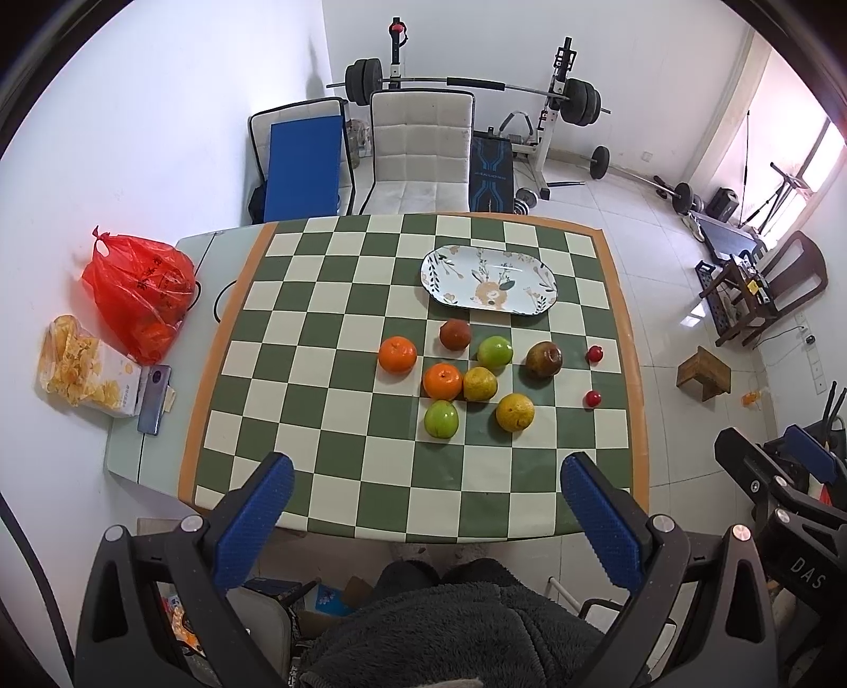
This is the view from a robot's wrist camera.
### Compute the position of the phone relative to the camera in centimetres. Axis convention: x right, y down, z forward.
(-60.5, 7.4, 53.3)

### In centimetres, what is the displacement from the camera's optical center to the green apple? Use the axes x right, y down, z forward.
(11.7, -1.1, 53.6)

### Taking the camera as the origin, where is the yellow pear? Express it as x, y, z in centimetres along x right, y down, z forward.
(8.8, 4.0, 51.0)

